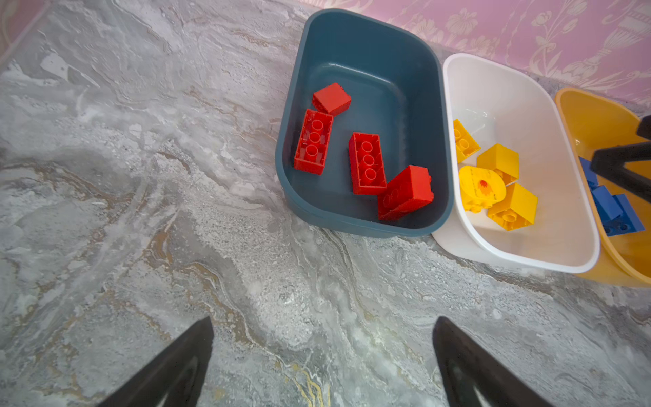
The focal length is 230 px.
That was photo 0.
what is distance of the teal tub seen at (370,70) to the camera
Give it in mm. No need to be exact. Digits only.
320
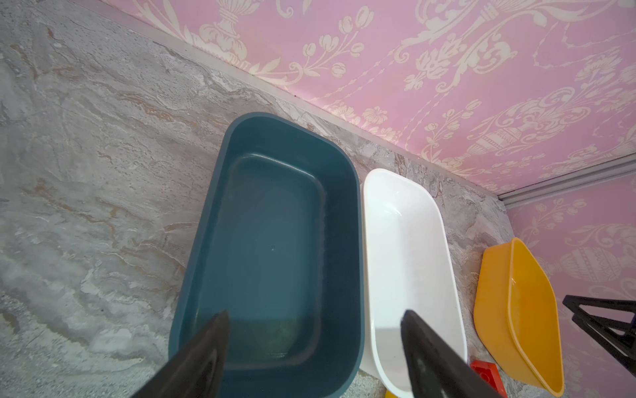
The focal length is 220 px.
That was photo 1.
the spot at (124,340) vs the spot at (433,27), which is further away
spot at (433,27)
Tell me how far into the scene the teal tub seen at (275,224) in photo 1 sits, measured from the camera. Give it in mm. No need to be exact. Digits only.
273
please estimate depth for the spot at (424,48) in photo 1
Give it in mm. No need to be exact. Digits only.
320
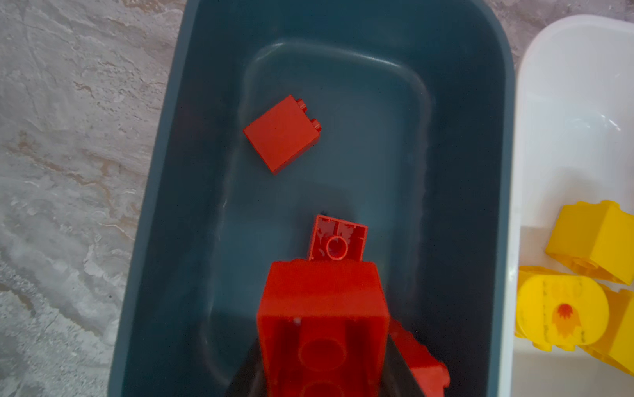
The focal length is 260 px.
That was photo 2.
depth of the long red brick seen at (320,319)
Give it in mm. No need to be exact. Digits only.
66
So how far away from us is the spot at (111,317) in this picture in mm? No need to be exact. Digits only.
171
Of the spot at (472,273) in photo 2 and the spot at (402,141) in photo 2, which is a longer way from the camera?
spot at (402,141) in photo 2
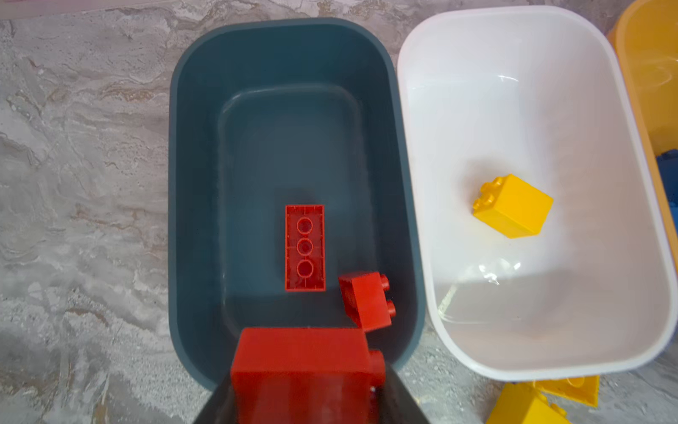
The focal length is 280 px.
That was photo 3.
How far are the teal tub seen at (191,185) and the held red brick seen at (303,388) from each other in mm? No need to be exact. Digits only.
177
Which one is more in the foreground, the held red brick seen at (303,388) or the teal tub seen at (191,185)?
held red brick
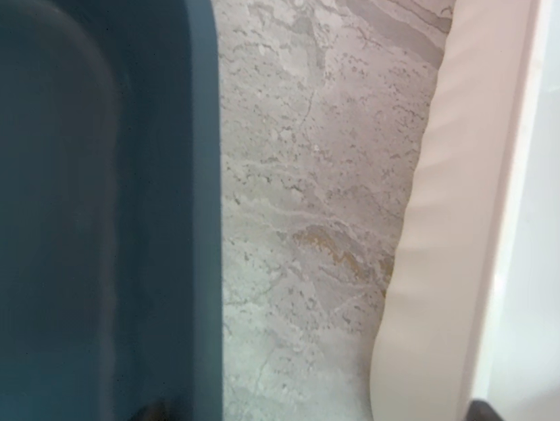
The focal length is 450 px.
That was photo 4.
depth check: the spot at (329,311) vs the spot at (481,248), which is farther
spot at (329,311)
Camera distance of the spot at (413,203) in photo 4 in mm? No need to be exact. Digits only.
170
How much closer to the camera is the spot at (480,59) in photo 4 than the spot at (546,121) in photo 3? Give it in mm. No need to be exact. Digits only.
122
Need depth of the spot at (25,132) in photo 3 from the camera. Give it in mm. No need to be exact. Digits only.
244
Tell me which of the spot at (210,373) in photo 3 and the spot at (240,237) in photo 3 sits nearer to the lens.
spot at (210,373) in photo 3
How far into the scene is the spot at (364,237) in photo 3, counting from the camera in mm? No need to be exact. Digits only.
254
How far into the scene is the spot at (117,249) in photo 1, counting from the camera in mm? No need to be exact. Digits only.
193
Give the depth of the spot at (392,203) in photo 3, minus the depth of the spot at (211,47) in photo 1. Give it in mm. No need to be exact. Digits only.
-104
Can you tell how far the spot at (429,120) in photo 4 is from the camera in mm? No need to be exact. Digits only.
180
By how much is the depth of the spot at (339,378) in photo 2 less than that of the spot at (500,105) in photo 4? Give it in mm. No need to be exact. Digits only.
63
